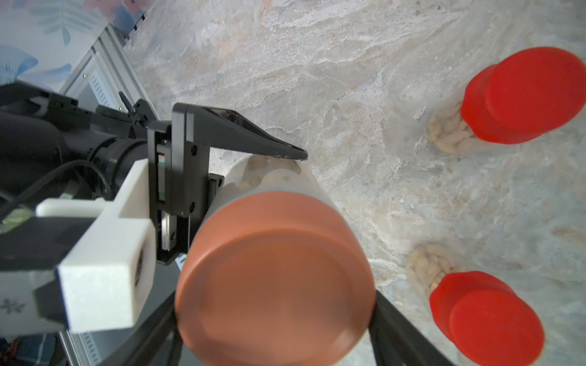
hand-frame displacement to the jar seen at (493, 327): Right by 7.1 inches, down by 3.6 inches and forward by 1.7 inches
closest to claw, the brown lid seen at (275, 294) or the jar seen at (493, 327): The brown lid
